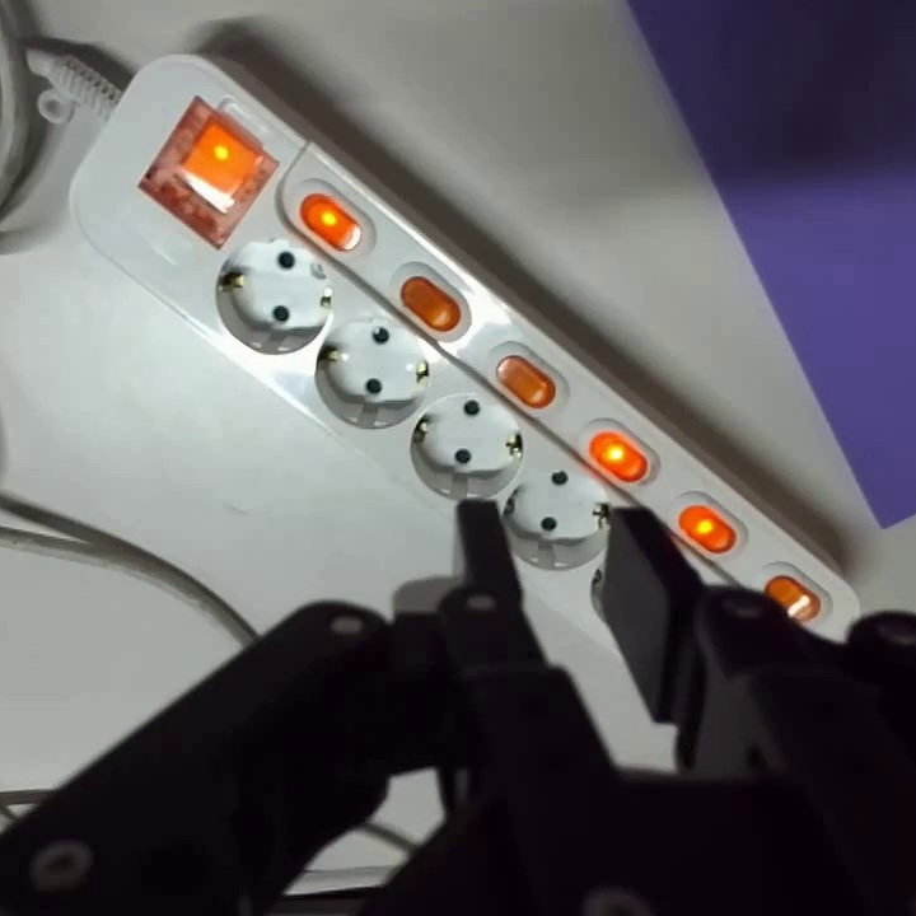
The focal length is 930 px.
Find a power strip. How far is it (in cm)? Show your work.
Position in the image: (337, 303)
Edges: (391, 475), (521, 315)
Size in pixels = √((521 - 391)² + (475 - 315)²) = 206 px
True size ≈ 7.2 cm
Distance = focal length · true size / size in pixels = 930 · 7.2 / 206 = 32.5 cm
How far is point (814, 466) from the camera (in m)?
0.36
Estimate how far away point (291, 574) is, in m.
0.40
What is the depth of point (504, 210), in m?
0.33
